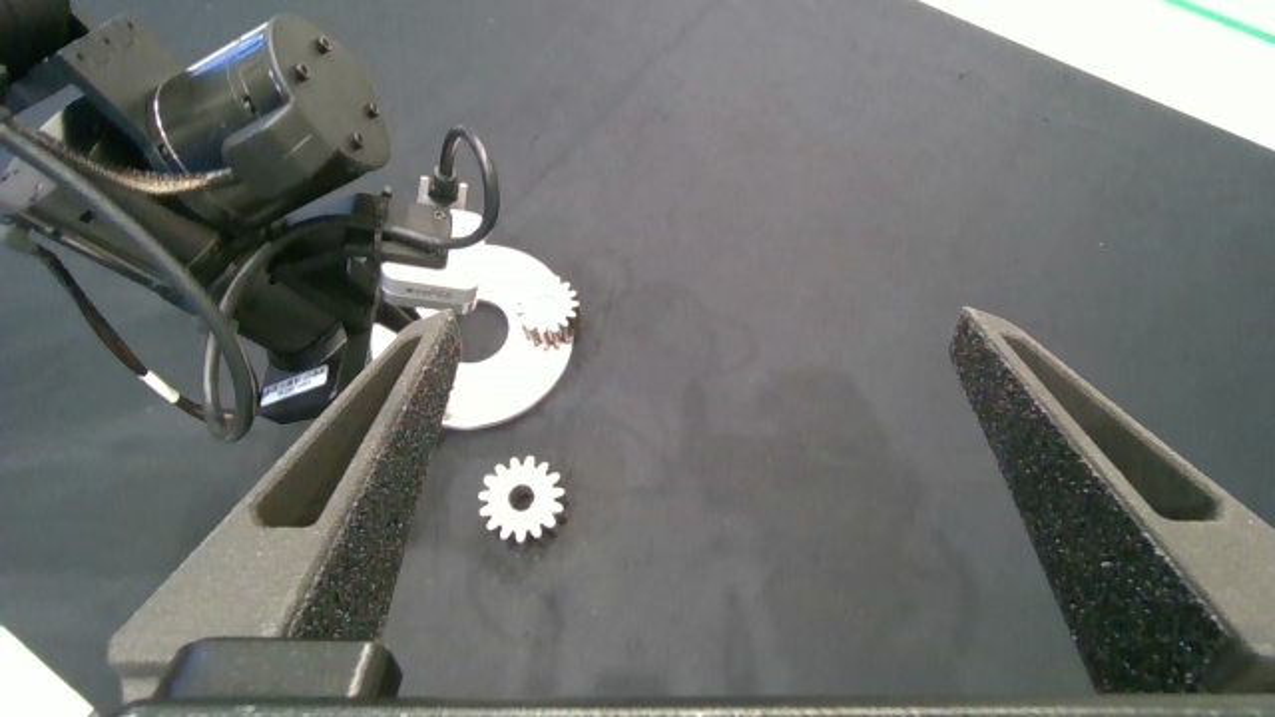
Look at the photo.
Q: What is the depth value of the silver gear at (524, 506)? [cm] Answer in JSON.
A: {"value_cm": 40.9}
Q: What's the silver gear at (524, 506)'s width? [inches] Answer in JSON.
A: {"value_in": 2.0}
